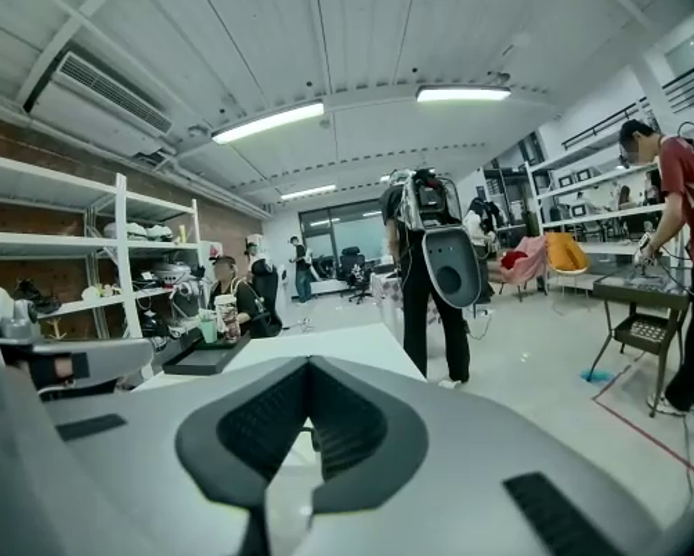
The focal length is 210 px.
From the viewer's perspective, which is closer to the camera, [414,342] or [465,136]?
[414,342]

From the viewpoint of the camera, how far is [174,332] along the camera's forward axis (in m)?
1.43

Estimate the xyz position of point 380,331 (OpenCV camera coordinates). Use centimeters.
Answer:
(12.7, 19.7, 77.4)

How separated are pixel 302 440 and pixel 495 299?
352.5 centimetres

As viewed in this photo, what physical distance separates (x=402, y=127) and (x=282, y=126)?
189.6 centimetres

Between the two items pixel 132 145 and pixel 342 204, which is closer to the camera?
pixel 132 145

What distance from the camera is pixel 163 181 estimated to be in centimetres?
201.8

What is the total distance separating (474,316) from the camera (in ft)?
8.16

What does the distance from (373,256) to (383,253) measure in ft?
0.75

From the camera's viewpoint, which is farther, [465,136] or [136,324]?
[465,136]

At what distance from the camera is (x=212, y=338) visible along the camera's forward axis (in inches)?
28.89

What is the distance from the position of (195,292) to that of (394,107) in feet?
10.95

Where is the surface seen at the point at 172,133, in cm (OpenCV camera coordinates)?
(-205.3, -172.5, 160.2)

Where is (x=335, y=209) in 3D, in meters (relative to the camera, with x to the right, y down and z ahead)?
(-0.245, -1.551, 4.555)

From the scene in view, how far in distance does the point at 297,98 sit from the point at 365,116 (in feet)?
3.40

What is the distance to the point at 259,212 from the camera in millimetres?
4197

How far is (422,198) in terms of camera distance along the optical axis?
3.877 feet

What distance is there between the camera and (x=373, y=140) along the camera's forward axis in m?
3.10

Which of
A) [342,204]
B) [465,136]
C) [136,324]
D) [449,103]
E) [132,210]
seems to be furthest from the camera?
[342,204]

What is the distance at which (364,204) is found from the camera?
14.972 feet

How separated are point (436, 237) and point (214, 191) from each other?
3444 mm

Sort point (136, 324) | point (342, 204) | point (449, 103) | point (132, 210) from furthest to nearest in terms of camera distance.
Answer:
point (342, 204), point (449, 103), point (132, 210), point (136, 324)

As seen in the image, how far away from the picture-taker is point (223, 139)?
5.374 feet
